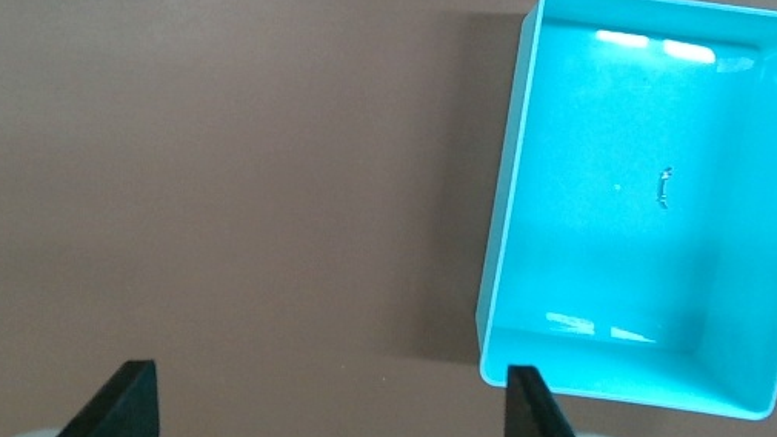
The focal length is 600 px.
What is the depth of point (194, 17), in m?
0.554
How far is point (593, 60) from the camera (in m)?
0.549
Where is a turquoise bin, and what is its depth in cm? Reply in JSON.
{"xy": [671, 128], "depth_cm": 55.4}
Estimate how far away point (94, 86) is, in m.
0.564
